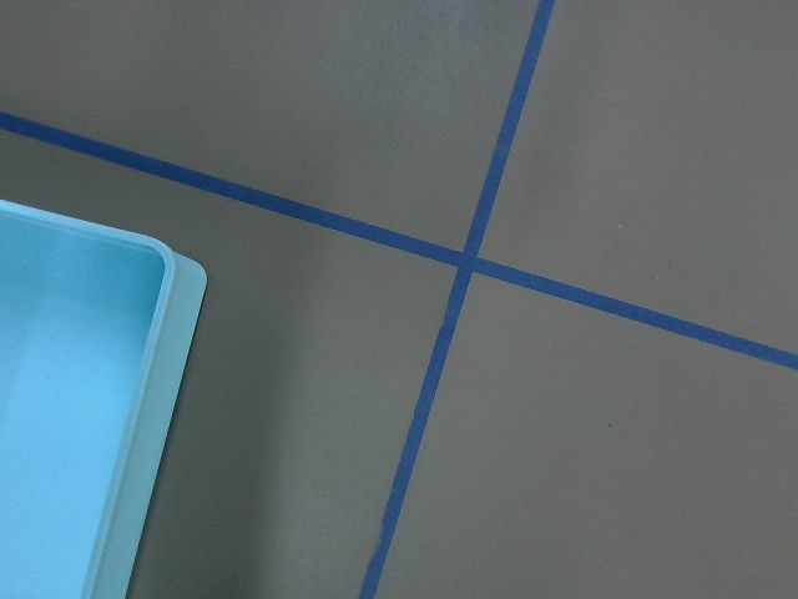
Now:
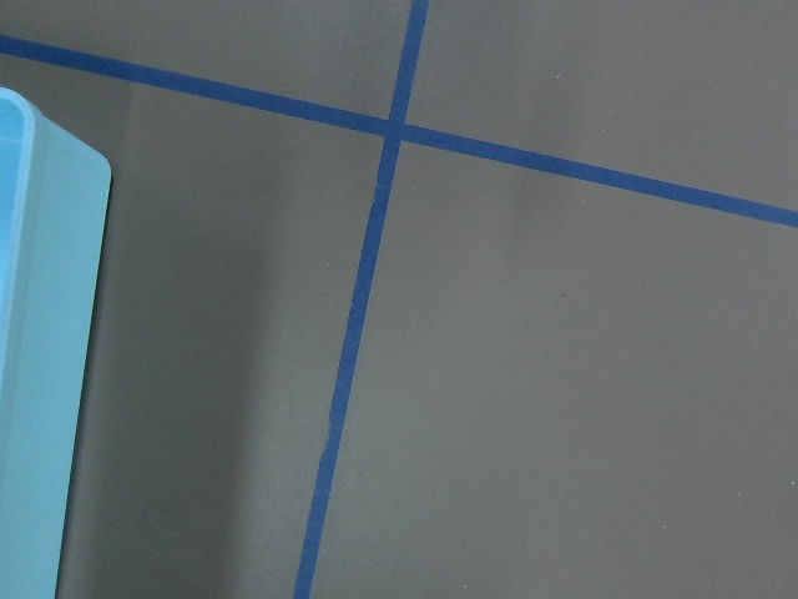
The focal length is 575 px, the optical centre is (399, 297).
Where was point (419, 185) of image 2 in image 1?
[485, 313]
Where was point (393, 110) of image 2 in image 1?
[467, 244]
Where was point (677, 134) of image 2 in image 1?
[724, 285]
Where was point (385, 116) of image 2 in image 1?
[460, 249]
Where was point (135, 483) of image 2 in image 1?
[194, 569]
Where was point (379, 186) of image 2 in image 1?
[449, 311]
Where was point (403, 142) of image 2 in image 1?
[474, 274]
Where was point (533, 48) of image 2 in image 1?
[599, 197]
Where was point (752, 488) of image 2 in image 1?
out of view
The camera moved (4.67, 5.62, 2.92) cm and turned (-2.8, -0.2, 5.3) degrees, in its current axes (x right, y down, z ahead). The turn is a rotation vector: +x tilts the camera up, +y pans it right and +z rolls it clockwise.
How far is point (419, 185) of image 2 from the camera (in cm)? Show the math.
In image 1: (485, 313)
Lens distortion: small
Without the rotation = (485, 313) rotated by (2.8, 0.2, -5.3) degrees = (487, 277)
Parallax in y = 277 − 185 = 92 px
Pixels from centre = 277 − 297 = -20 px
Depth = (focal length × move down − pixels from centre × move ahead) ÷ parallax = (575 × 5.62 − (-20) × 2.92) ÷ 92 = (3231.5 − (-58.4)) ÷ 92 = 3289.9 ÷ 92 = 35.8 cm
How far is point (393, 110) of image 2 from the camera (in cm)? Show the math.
In image 1: (467, 244)
Lens distortion: small
Without the rotation = (467, 244) rotated by (2.8, 0.2, -5.3) degrees = (463, 209)
Parallax in y = 209 − 110 = 99 px
Pixels from centre = 209 − 297 = -88 px
Depth = (focal length × move down − pixels from centre × move ahead) ÷ parallax = (575 × 5.62 − (-88) × 2.92) ÷ 99 = (3231.5 − (-256.96)) ÷ 99 = 3488.46 ÷ 99 = 35.2 cm
